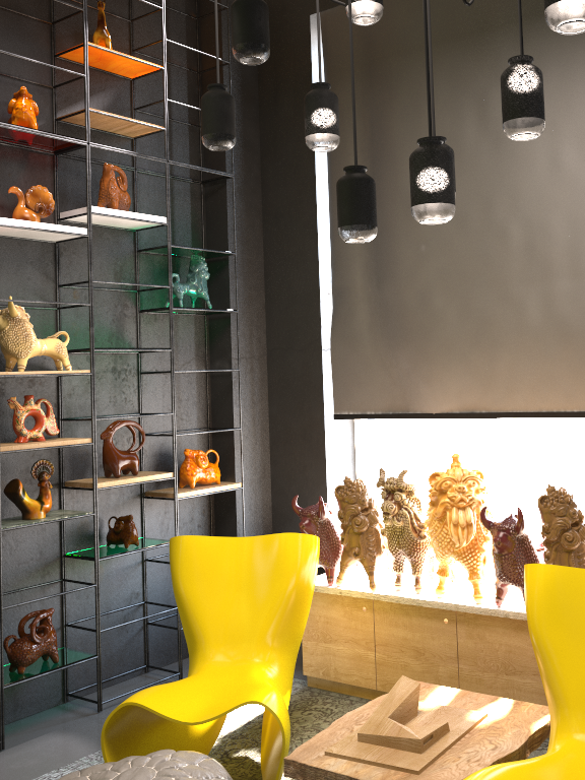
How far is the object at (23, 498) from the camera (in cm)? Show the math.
Opposite edges: (39, 459), (39, 519)
Real size ≈ 27.8 cm
Size in pixels = 519 − 459 = 60 px
Focal length ≈ 900 px
Depth = focal length × real size ÷ size in pixels = 900 × 27.8 ÷ 60 = 417.0 cm
